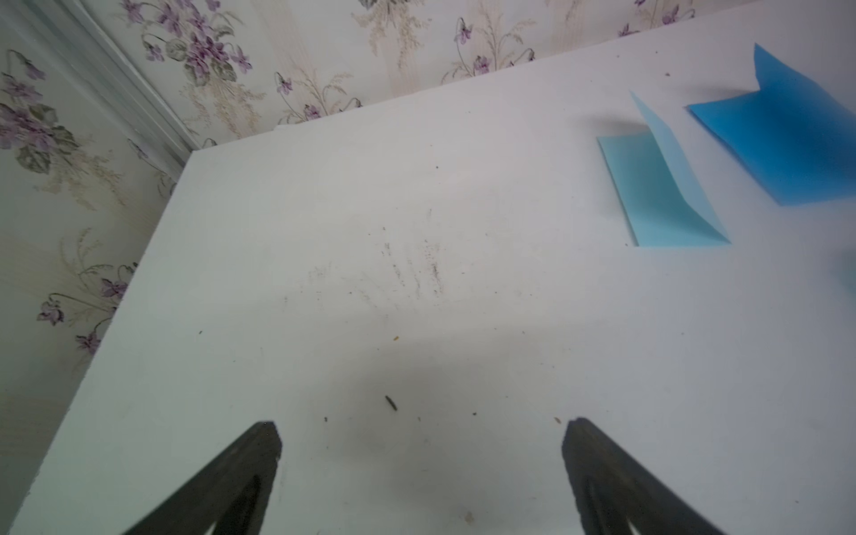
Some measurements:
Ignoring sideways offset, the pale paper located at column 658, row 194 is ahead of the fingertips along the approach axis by sixteen centimetres.
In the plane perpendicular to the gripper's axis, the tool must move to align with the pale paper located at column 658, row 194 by eighteen centimetres right and three centimetres up.
